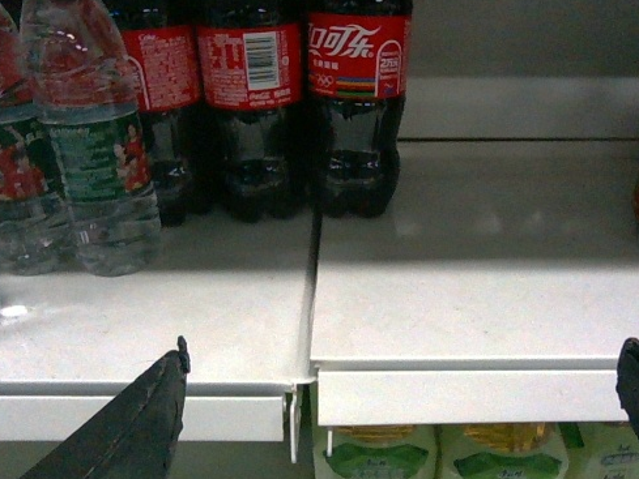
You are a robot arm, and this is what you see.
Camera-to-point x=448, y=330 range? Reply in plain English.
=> Its depth is about 312 millimeters.
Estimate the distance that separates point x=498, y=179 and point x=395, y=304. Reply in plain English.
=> roughly 237 millimeters
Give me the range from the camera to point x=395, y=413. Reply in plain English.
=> About 295 millimeters.
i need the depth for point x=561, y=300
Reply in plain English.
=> Estimated at 335 millimeters.
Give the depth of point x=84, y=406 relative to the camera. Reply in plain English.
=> Estimated at 297 millimeters.
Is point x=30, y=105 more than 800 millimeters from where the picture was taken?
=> No
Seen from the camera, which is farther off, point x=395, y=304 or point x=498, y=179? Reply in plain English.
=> Point x=498, y=179, I'd say.
